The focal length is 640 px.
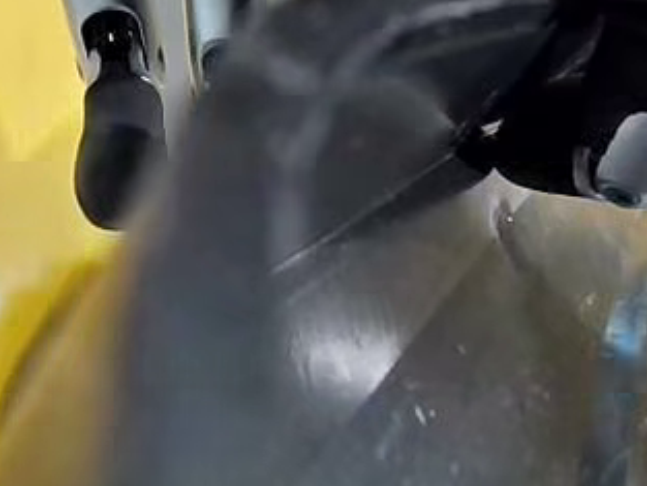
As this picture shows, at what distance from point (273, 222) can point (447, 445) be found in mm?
51

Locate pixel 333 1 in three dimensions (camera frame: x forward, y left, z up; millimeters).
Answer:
(114, -2, 43)

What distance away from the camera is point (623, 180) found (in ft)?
0.33

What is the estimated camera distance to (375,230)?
127 millimetres

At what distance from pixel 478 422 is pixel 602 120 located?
61 millimetres

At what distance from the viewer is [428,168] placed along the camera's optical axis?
129 millimetres

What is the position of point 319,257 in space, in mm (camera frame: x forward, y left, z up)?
(118, 1, -3)

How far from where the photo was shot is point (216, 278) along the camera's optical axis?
10.6 cm

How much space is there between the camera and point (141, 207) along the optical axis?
0.11 meters

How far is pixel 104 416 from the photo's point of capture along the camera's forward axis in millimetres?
96

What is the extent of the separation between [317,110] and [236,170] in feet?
0.06

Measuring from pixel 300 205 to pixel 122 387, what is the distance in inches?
1.73

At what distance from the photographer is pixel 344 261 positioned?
121 millimetres

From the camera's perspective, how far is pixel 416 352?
0.416 feet

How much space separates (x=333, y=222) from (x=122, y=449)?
5.4 centimetres

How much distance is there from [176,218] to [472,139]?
6.0 cm

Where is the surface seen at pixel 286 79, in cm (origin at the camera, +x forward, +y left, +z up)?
(11.5, 0.7, 2.9)

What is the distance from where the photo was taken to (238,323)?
0.10 metres
